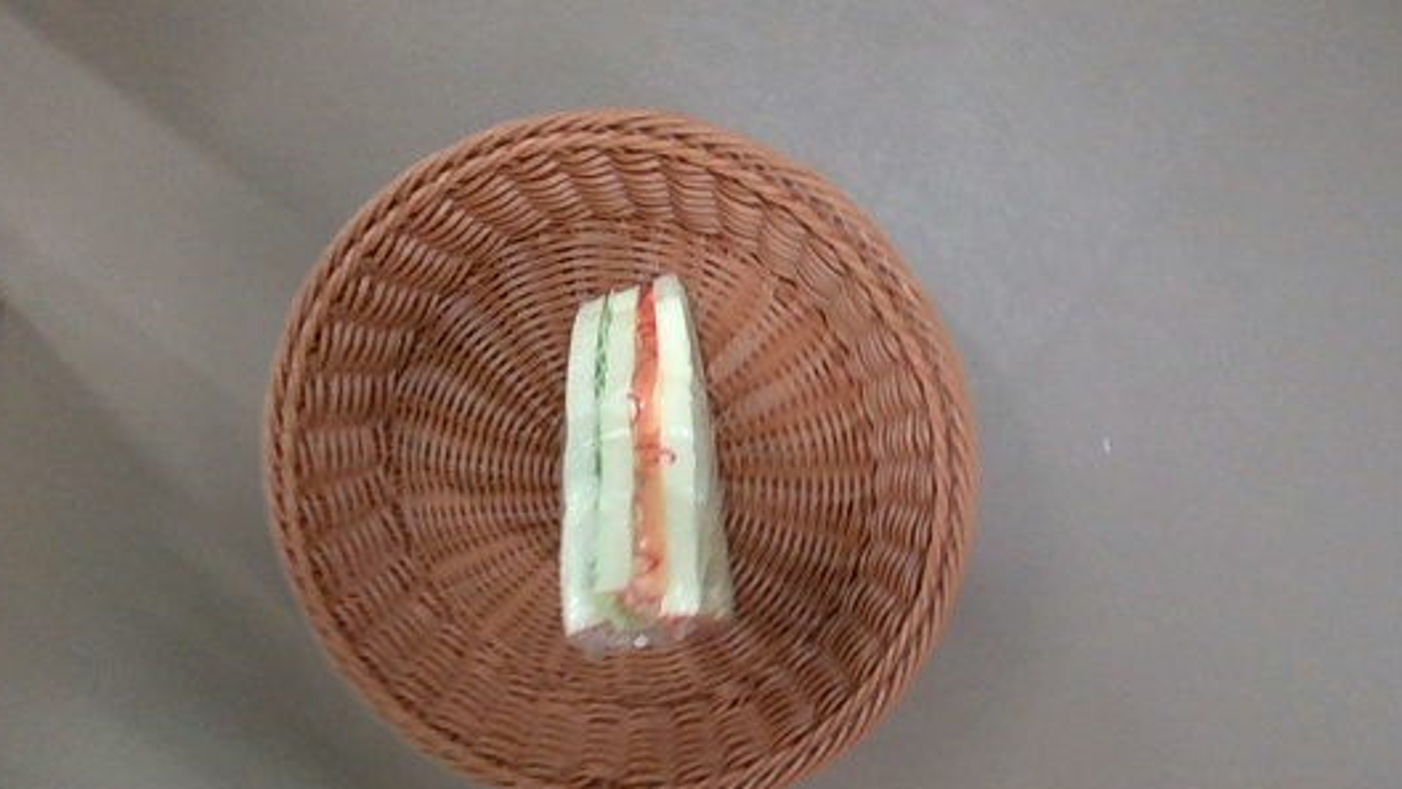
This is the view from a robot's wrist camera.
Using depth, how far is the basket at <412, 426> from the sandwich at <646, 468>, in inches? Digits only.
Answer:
5.8
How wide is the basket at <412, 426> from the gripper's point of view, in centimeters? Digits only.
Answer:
28.9
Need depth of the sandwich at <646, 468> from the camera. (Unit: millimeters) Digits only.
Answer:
370
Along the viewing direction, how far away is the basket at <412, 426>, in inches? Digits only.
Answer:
18.2
